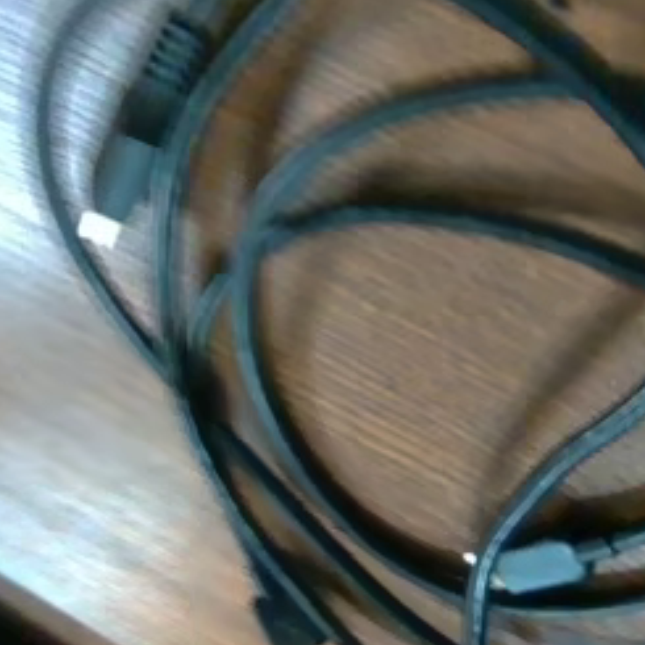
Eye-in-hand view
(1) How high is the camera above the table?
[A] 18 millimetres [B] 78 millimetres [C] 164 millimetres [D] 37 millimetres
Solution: [C] 164 millimetres
